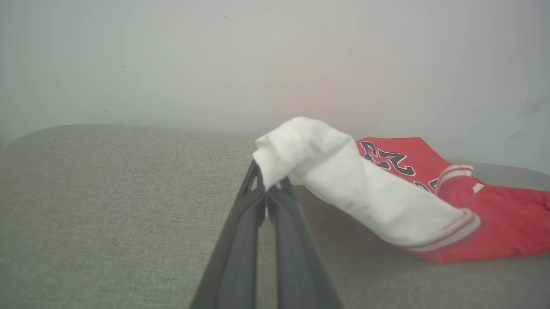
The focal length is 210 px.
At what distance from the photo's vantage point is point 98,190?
0.213m

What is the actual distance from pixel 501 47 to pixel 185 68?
2.301ft

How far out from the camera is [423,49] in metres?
0.433

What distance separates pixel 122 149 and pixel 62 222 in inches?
4.73

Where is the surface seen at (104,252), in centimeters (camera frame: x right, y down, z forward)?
(-13.6, 8.5, 16.2)

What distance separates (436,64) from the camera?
451 millimetres

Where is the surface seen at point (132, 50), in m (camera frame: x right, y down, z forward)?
(-0.280, -0.195, 0.407)

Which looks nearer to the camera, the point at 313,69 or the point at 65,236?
the point at 65,236

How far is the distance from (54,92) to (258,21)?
1.566ft

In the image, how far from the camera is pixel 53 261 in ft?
0.494

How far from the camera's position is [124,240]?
0.173m

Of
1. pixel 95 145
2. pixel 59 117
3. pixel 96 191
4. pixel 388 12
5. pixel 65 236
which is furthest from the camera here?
pixel 59 117

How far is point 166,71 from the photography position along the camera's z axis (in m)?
0.433

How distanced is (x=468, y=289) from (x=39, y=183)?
440mm

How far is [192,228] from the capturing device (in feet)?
0.631

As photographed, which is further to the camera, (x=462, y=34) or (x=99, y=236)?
(x=462, y=34)

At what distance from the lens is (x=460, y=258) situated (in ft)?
0.652
